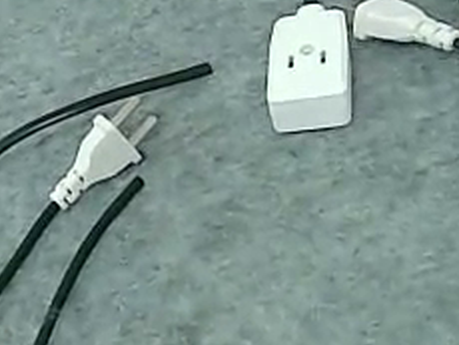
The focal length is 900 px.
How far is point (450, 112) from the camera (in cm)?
33.1
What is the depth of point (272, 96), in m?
0.34
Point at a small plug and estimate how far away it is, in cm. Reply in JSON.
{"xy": [384, 18], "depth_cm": 35.2}
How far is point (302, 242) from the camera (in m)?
0.32
